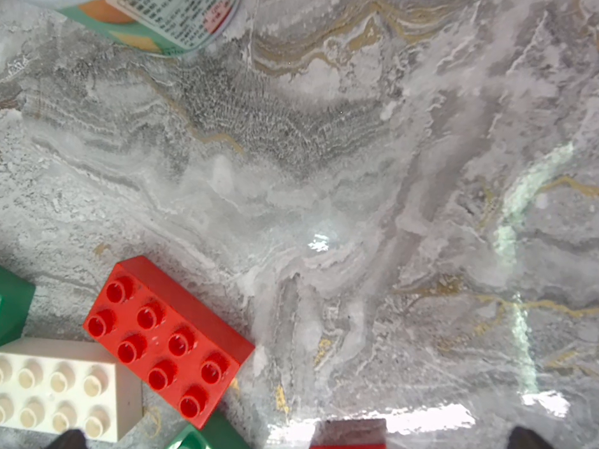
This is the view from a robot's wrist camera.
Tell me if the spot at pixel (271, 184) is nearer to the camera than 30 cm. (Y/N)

Y

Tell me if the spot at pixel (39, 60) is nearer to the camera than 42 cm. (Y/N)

Y

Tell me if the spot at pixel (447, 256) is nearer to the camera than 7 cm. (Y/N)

N

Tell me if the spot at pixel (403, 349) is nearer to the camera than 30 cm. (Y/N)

Y

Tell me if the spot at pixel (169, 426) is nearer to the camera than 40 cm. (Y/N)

Y

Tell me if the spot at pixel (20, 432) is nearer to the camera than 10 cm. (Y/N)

N

